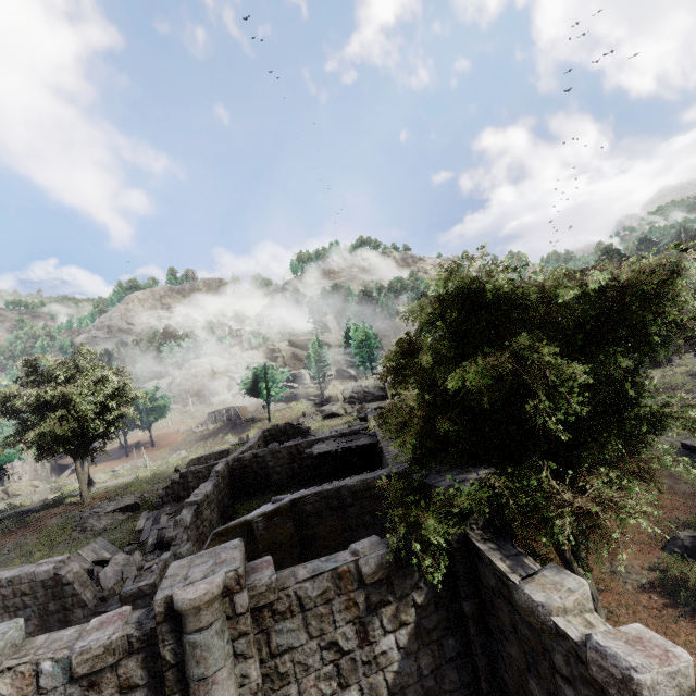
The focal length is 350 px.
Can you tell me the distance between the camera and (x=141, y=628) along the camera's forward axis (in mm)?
5395

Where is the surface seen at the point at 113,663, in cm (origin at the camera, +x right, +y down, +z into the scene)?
(-346, 467, 514)

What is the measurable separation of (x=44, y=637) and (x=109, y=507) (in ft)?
64.8

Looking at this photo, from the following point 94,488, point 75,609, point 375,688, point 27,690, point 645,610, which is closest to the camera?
point 27,690

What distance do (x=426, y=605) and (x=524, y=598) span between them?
2.11 metres

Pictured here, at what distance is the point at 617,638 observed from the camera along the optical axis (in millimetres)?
4129

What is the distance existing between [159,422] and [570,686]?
81970mm

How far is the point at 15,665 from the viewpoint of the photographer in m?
4.90

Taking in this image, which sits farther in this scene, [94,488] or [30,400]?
[94,488]

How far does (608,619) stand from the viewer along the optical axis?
30.5 ft

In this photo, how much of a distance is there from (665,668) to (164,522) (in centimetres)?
2151

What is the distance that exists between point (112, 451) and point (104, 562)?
51659 mm

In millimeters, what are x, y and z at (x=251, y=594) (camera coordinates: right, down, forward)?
(-1583, 4051, 5723)

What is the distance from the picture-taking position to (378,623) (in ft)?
20.4

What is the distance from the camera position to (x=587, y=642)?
419cm

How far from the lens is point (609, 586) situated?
33.6 ft

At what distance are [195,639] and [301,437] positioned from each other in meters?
26.6

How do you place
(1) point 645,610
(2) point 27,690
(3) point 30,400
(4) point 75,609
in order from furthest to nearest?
1. (3) point 30,400
2. (4) point 75,609
3. (1) point 645,610
4. (2) point 27,690

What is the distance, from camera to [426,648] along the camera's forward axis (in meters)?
6.38

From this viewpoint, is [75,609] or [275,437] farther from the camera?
[275,437]

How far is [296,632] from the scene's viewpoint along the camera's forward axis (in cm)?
588

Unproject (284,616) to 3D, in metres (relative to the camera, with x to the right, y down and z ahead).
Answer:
(-1.07, 4.53, 5.88)

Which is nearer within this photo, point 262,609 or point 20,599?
point 262,609
